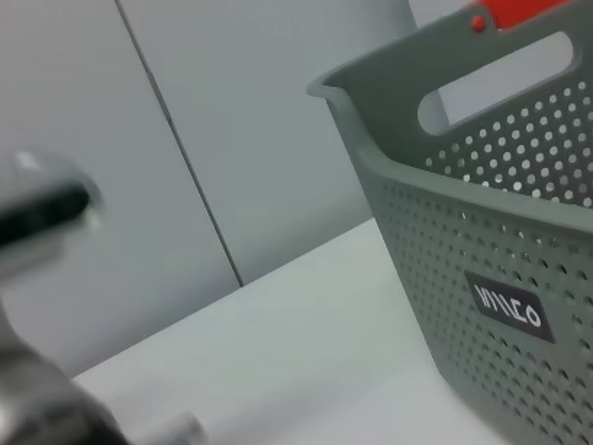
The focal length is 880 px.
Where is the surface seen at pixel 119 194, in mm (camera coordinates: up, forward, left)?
(26, 824, 167)

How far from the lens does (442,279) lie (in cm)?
43.1

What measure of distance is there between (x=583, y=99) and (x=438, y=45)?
0.353ft

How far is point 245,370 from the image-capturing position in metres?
0.667

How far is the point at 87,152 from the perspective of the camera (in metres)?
0.806

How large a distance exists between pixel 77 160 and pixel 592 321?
0.585m

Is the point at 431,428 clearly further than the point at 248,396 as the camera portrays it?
No

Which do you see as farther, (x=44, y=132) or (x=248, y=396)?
(x=44, y=132)

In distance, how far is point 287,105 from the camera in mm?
866

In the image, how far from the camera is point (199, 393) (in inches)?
26.16

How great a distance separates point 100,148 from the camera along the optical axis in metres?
0.810

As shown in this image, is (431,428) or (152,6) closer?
(431,428)

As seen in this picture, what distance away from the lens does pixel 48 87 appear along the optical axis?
30.86 inches

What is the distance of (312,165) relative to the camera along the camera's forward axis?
2.908 feet

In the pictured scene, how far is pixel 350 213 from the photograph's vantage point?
35.80 inches

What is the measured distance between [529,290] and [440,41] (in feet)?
0.786

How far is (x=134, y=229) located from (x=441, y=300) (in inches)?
17.72

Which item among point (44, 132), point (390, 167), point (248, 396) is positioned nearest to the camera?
point (390, 167)

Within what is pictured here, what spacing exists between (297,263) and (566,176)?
0.320 metres

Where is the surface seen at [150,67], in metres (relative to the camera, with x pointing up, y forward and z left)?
(0.145, 0.813, 0.137)

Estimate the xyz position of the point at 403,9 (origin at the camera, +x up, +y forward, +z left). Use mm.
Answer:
(211, 871, -106)

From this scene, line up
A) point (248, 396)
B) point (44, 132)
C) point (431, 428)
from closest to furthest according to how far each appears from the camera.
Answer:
point (431, 428) → point (248, 396) → point (44, 132)

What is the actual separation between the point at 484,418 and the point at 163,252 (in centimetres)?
43.8
